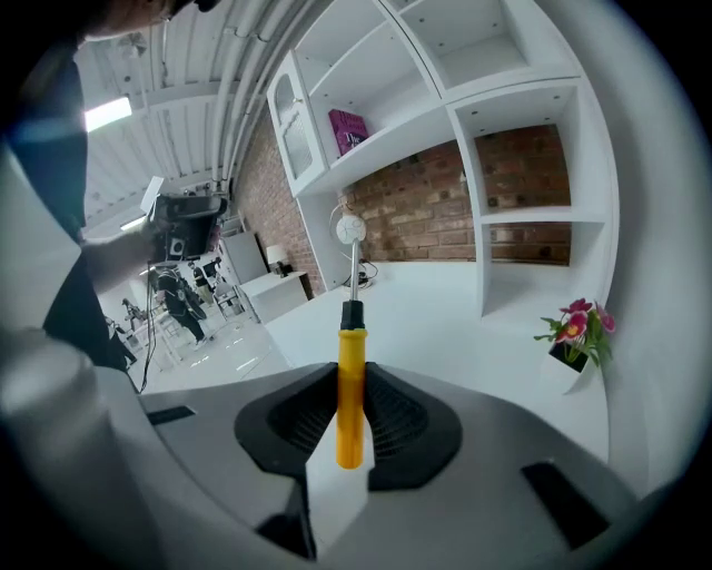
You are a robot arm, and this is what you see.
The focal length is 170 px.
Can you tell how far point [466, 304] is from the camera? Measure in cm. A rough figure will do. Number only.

46

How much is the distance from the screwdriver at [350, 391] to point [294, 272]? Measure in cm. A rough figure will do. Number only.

201

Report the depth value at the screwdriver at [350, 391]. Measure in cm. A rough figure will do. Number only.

10

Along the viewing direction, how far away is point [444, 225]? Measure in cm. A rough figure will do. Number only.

63

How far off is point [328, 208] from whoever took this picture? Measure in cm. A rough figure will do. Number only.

85

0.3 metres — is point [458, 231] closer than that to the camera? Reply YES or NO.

NO

